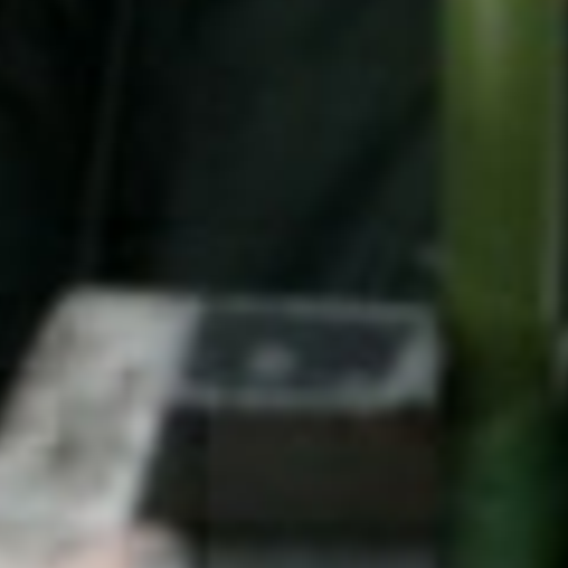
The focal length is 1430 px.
Measure the straight-line distance from the surface at (478, 260) to the green stem @ (497, 137). I need it in cm. Leave out the unit.
Answer: 0.7
I want to know how far the surface at (307, 336) is from the surface at (373, 52). I need it in cm. Leave out the unit.
Answer: 105.4
Which of the green stem @ (497, 137) and the surface at (231, 14) is at the greater distance from the camera?
Answer: surface at (231, 14)
The surface at (411, 336) and the surface at (373, 52): which is further from the camera?
Answer: surface at (373, 52)
From where the camera sits, does the surface at (392, 203) lie nearer than the surface at (355, 421)?
Answer: no
Estimate, in the real 3D scene, the distance from the surface at (392, 203) to the surface at (355, 421). I need it in cm. Leave out the unit.
Answer: 103.3
Depth to the surface at (307, 336), please. I need it in cm. Leave out the unit.
Answer: 7.1
